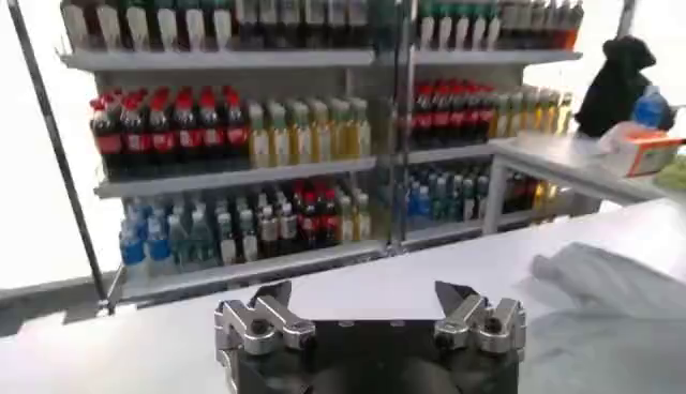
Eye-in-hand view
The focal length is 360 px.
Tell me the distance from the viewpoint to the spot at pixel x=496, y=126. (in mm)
1462
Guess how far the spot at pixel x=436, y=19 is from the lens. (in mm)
1262
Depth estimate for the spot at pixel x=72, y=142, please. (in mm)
1447
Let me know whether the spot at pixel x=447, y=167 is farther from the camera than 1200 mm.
yes
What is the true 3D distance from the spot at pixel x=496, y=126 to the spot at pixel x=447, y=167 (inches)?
11
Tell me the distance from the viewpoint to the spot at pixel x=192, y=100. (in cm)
116
